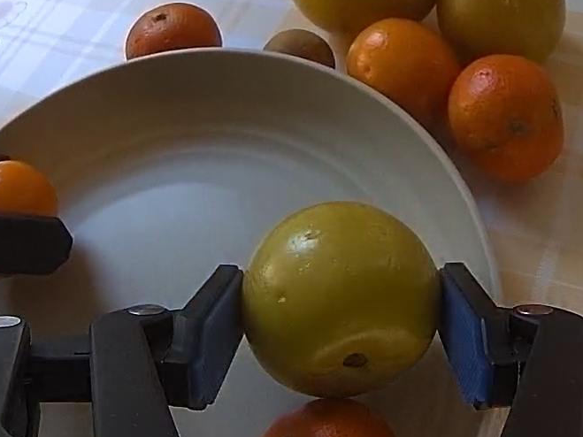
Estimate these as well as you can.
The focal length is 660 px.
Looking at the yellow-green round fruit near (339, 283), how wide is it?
Roughly 0.039 m
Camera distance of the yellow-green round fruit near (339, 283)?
Roughly 0.121 m
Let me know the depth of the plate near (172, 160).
Roughly 0.229 m
